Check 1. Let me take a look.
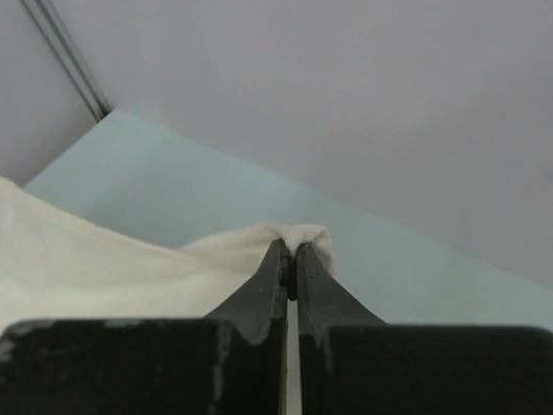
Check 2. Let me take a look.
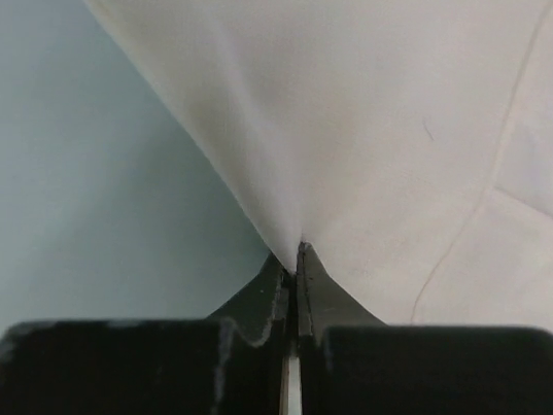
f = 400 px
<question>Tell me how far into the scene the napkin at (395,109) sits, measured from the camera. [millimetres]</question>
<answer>Approx. 157 mm</answer>
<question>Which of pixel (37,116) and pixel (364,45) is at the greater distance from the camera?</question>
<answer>Pixel (364,45)</answer>
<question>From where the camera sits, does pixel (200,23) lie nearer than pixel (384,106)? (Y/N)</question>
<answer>Y</answer>
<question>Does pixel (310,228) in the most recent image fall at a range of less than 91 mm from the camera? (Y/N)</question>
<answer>N</answer>
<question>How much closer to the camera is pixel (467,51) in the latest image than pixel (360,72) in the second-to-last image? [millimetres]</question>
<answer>212 mm</answer>
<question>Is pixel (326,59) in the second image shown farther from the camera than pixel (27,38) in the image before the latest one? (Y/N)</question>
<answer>N</answer>
